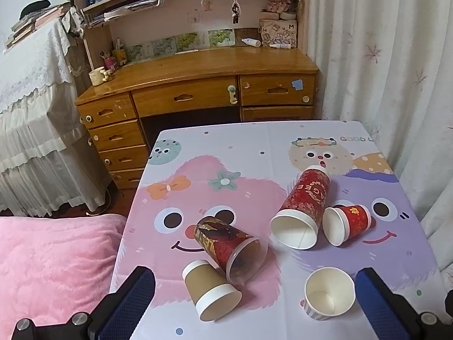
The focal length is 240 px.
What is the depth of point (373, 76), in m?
0.649
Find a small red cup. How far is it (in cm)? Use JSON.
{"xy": [344, 222], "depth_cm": 42.2}
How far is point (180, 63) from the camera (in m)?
1.178
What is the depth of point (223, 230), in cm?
41.5
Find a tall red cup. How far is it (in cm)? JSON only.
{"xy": [297, 236], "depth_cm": 46.5}
